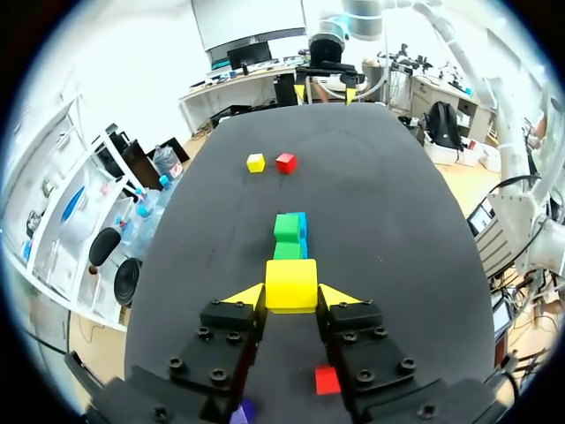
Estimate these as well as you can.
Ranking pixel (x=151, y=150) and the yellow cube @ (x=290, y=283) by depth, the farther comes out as pixel (x=151, y=150).
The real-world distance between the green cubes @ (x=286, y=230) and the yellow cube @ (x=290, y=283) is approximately 135 millimetres.
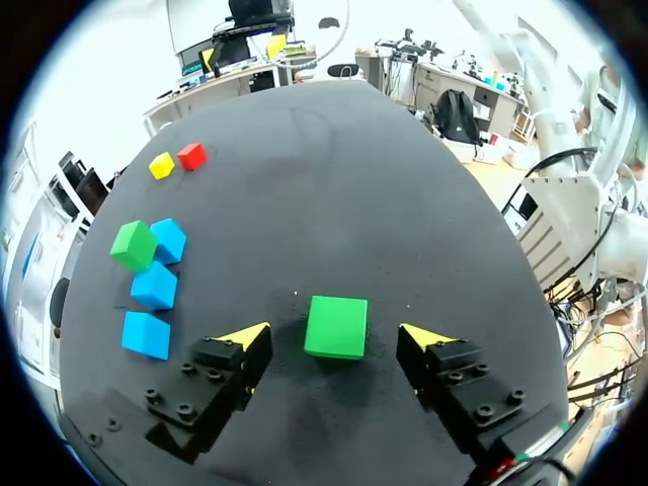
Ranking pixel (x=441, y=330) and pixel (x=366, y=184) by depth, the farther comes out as pixel (x=366, y=184).
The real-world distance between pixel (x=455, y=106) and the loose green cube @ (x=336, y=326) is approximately 1836 millimetres.
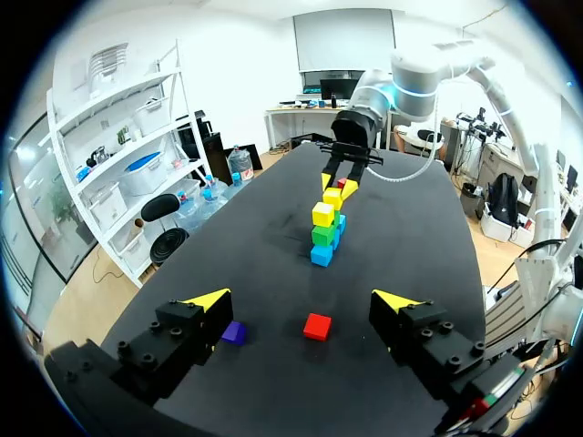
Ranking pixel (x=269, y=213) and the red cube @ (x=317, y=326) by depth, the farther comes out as pixel (x=269, y=213).
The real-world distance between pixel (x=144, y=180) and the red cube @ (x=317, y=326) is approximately 1458 millimetres.
